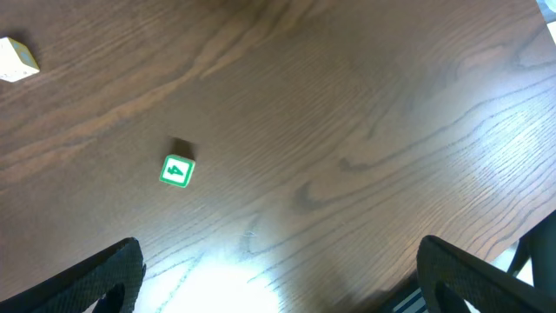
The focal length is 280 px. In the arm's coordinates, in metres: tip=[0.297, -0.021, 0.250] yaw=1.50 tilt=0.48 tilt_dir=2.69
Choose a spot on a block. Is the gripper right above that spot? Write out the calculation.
Block: pixel (18, 64)
Where the gripper would land: (237, 185)
Error right in the image ≈ -0.219 m
Error up in the image ≈ 0.126 m
Image right, in the arm's axes = (cos(yaw), sin(yaw)) = (cos(1.50), sin(1.50)) = (0.071, 0.997)
Image up, in the arm's axes = (-sin(yaw), cos(yaw)) = (-0.997, 0.071)
Move = error right · image right + error up · image up = -0.219 · (0.071, 0.997) + 0.126 · (-0.997, 0.071) = (-0.141, -0.209) m
Goal = tip + move = (0.297, -0.021) + (-0.141, -0.209) = (0.156, -0.230) m
Distance to move = √((-0.141)² + (-0.209)²) = 0.252 m
Lined up (within 0.02 m)? 0.252 ≥ 0.02, so no
